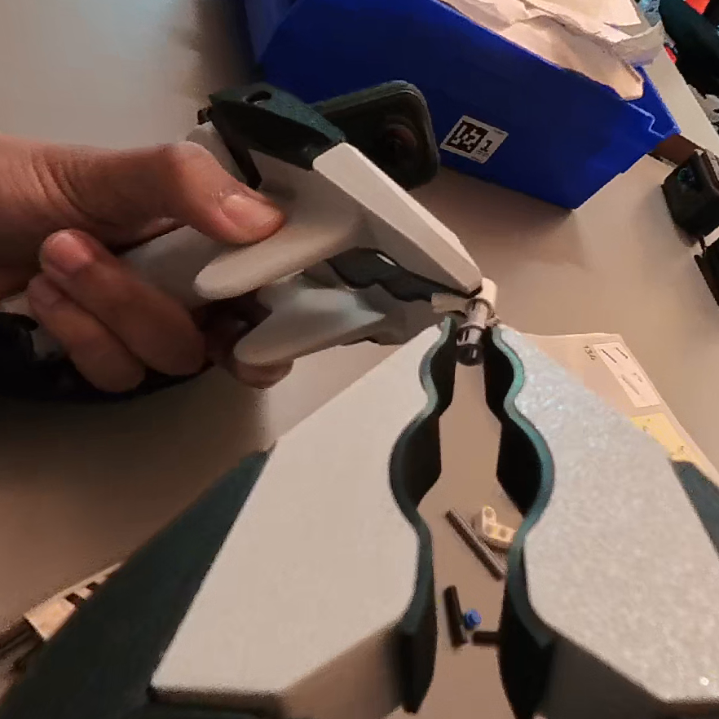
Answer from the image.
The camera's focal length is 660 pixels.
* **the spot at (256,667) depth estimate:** 6.8 centimetres
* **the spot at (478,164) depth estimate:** 47.0 centimetres
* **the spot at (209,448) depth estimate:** 26.8 centimetres
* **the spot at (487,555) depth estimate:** 29.0 centimetres
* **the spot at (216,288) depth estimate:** 18.1 centimetres
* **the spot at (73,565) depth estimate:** 22.4 centimetres
